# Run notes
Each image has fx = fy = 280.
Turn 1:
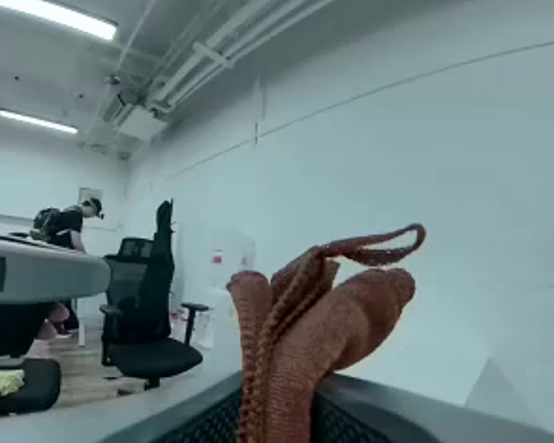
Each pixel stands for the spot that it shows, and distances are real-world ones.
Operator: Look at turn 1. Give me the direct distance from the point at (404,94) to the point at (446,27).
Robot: 50 cm.
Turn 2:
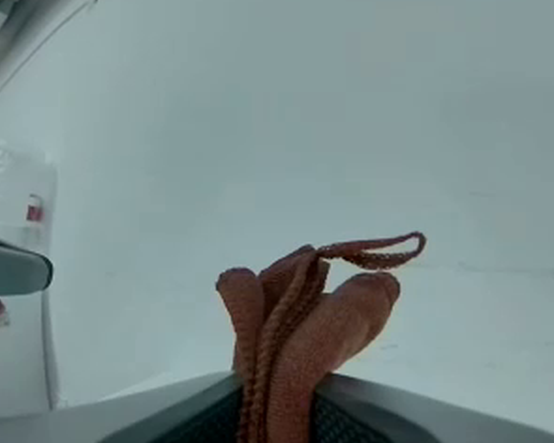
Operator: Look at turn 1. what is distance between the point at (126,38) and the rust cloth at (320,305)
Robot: 396 cm.
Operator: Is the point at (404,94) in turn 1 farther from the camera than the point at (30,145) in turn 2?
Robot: Yes.
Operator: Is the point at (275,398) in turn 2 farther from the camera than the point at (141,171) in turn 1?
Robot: No.
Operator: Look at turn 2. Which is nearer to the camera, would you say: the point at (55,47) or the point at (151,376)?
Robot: The point at (151,376).
